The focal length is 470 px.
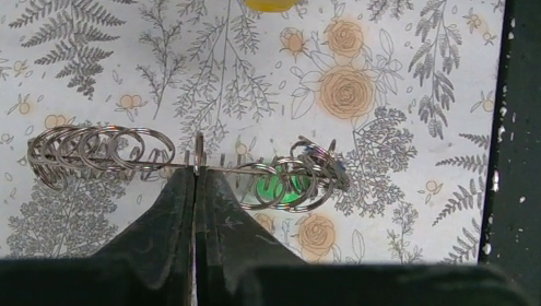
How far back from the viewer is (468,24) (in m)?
0.367

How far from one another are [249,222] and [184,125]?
258 millimetres

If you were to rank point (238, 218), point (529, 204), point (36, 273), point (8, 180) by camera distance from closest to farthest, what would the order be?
point (36, 273) → point (238, 218) → point (8, 180) → point (529, 204)

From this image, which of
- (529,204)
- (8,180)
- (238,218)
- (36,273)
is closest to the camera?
(36,273)

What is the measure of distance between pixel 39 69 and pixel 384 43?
0.865 feet

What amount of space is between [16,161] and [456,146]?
32.7 cm

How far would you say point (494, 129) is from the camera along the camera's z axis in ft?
1.201

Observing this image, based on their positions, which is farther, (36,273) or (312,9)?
(312,9)

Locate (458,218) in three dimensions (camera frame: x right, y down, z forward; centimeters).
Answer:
(13.3, 4.6, 36.0)

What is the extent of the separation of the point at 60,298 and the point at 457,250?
364 millimetres

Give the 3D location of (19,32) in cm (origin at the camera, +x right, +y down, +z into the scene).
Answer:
(-19.6, -9.4, 34.0)

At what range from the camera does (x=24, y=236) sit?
334 millimetres

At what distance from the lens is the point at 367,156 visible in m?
0.357

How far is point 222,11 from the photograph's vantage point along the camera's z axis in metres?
0.353

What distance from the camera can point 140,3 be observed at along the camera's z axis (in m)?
0.348

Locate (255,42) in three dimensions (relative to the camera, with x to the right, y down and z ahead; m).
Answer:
(-0.012, -0.084, 0.354)

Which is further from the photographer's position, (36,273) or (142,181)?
(142,181)

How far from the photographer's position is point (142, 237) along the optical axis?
0.087 metres

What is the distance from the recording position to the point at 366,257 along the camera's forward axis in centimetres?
35.3

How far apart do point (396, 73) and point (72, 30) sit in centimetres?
24.9

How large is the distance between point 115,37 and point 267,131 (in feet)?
0.450

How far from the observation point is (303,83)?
1.165ft

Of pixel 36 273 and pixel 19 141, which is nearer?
pixel 36 273
